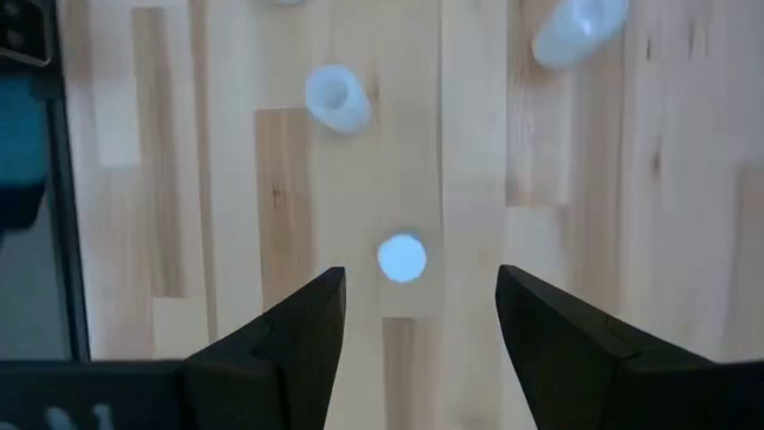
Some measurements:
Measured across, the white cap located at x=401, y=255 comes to 2.7 cm.
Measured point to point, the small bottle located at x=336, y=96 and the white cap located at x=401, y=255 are 9.6 cm apart.
